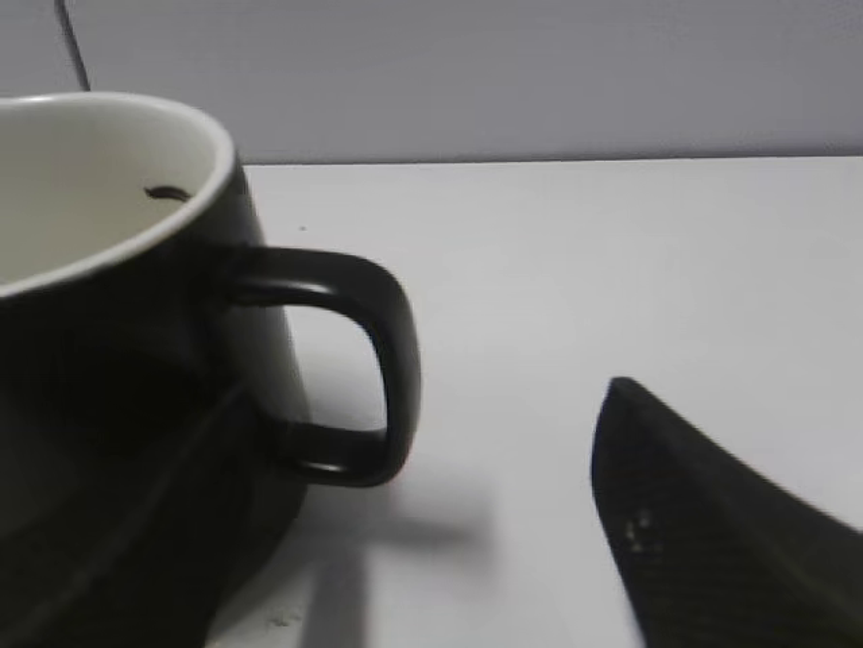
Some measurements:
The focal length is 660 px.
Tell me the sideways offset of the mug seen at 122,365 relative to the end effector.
Close to 0.046 metres left.
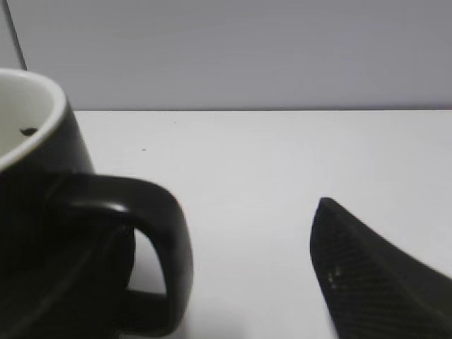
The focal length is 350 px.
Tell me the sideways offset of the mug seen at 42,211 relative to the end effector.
Close to 0.042 metres left.
